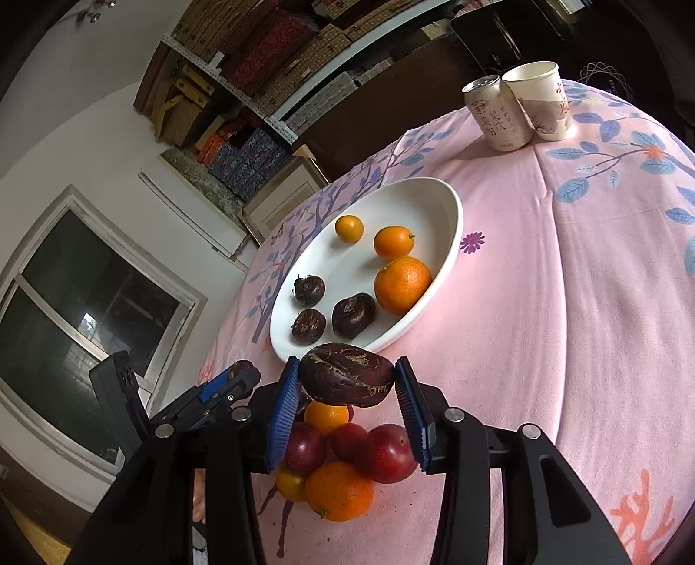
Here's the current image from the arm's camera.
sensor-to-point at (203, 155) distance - 133.0 centimeters.
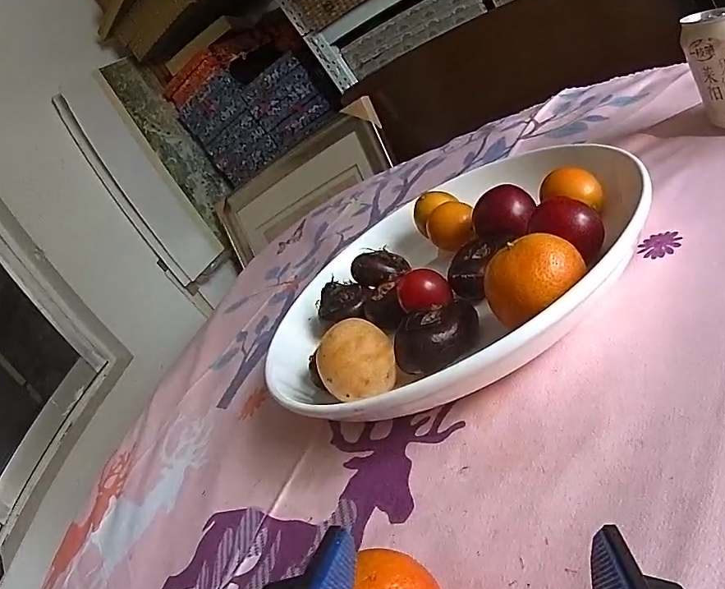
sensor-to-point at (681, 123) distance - 33.5 centimeters.
